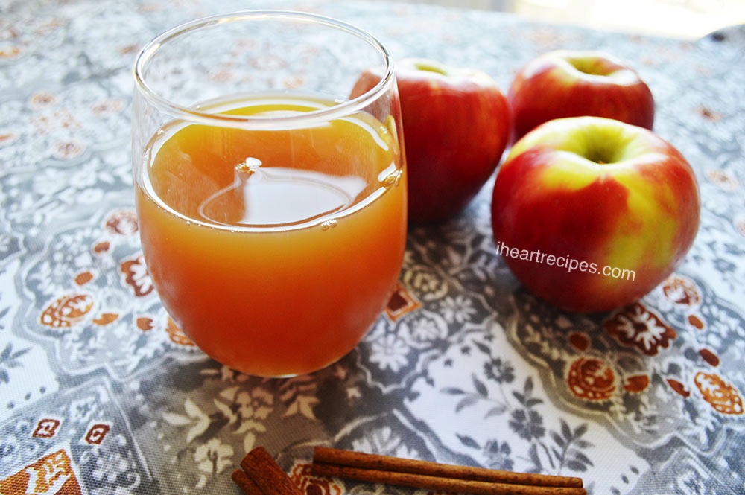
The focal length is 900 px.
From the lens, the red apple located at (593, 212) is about 32.2 cm away.
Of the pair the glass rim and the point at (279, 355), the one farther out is the point at (279, 355).
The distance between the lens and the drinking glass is 28.7 cm.
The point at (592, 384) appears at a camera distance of 32.7 cm.
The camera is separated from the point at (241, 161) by 28.5 cm.
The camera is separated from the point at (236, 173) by 28.6 cm.
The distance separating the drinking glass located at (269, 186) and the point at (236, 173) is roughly 1.1 cm.
